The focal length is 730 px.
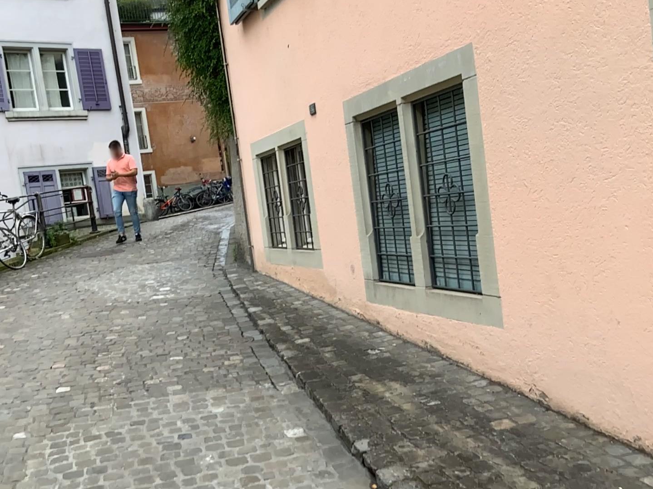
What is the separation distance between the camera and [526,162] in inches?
129

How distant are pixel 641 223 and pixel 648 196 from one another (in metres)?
0.11

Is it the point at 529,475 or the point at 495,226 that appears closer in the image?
the point at 529,475

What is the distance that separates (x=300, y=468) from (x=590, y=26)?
2.17 metres

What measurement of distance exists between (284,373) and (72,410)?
1.29 metres

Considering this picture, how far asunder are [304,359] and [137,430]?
127 cm

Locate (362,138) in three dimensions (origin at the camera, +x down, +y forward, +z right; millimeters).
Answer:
(-726, 5006, 244)

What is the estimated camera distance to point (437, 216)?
13.8 ft

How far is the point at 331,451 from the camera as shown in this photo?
3.38 metres

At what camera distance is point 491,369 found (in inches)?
150

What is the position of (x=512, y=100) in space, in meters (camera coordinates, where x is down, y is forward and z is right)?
(-0.64, 3.31, 0.83)

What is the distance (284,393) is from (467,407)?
115 cm

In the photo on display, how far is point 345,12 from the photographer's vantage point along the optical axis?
4774mm

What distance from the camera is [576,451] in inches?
118

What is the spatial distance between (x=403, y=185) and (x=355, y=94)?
2.44ft

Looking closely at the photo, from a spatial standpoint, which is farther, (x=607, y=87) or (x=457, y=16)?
(x=457, y=16)

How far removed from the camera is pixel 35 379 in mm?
4756

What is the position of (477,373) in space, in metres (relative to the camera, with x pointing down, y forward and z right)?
(0.70, 3.98, 0.82)

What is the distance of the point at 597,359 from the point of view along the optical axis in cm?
306

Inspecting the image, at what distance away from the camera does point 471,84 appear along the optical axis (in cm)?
361
